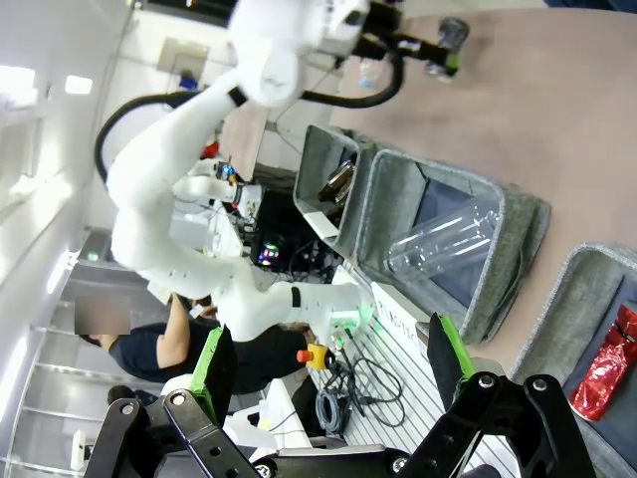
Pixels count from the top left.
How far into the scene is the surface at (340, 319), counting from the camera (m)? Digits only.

0.976

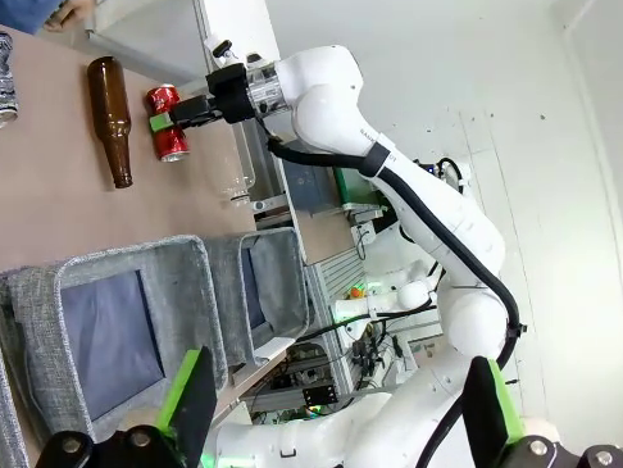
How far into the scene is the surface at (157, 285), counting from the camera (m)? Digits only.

0.626

